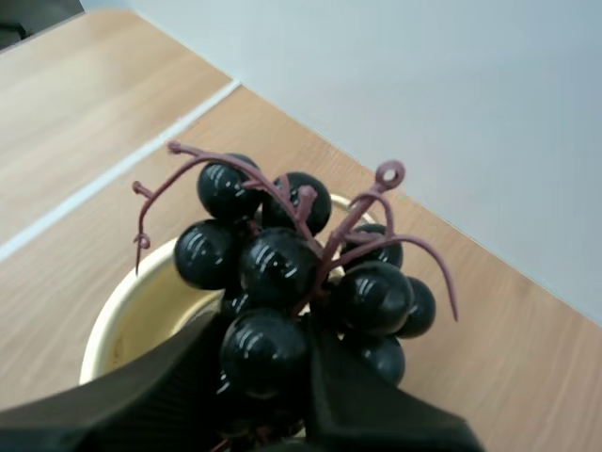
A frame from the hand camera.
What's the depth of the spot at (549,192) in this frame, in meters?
It's about 0.235 meters away.

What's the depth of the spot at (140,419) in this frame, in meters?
It's about 0.061 meters away.

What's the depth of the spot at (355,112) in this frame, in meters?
It's about 0.307 meters away.

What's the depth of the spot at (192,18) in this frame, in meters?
It's about 0.372 meters away.

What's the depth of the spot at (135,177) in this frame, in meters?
It's about 0.327 meters away.

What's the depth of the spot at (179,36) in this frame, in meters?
It's about 0.412 meters away.

